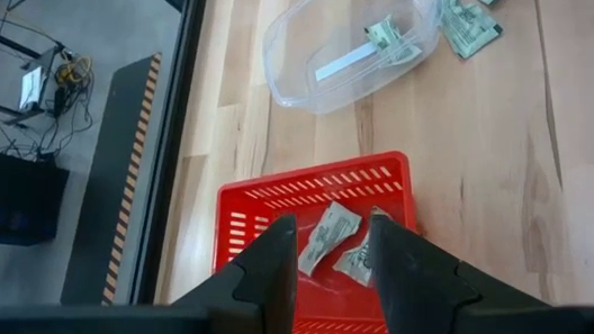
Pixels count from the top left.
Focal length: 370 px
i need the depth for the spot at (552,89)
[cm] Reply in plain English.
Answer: The camera depth at the spot at (552,89) is 22.8cm.
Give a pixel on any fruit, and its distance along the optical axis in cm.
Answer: I don't see the fruit anywhere in the frame.
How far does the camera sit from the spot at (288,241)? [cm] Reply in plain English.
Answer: From the lens, the spot at (288,241) is about 8.6cm away.
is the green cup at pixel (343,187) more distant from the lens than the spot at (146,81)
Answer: I'd need a view that shows the green cup, and this one doesn't.
